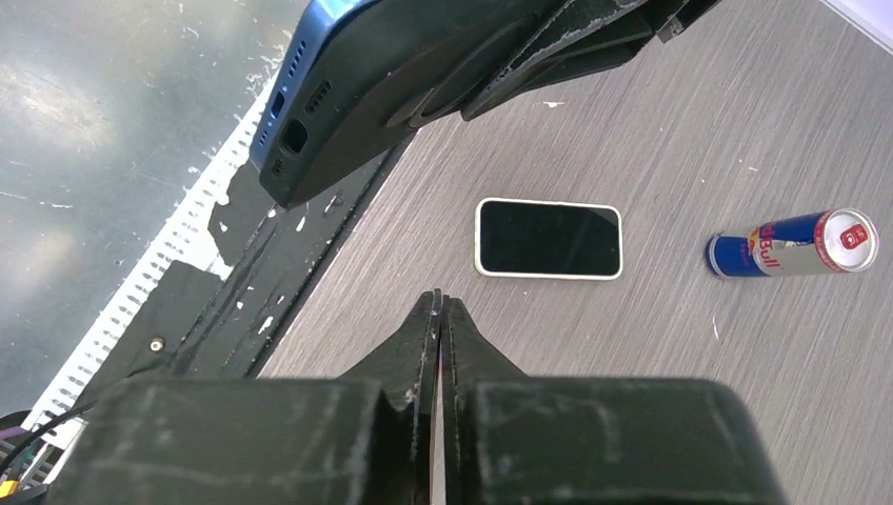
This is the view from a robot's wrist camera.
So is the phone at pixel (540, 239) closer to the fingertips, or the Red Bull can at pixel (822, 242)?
the phone
